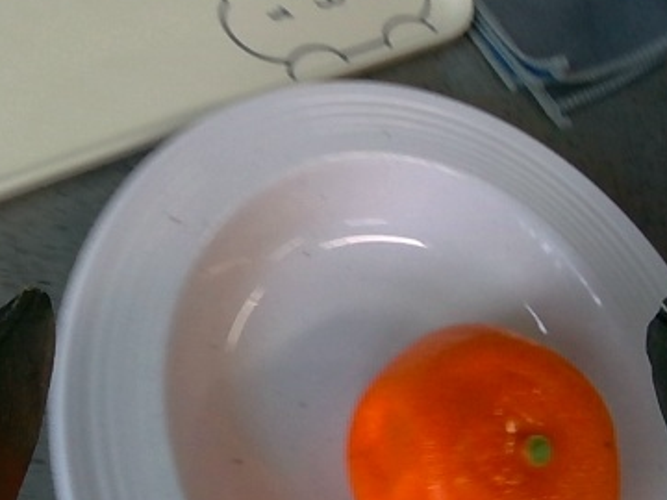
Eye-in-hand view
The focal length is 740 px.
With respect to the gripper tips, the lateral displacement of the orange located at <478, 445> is 4.0 centimetres right.
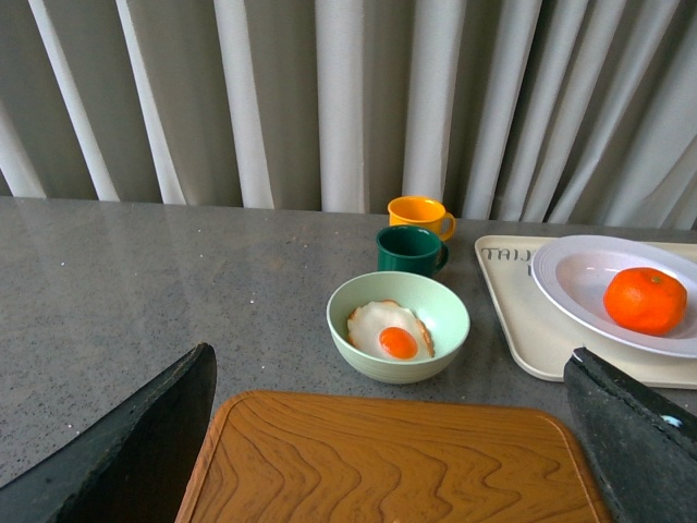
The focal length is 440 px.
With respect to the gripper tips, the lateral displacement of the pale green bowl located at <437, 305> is 8.2 centimetres right.
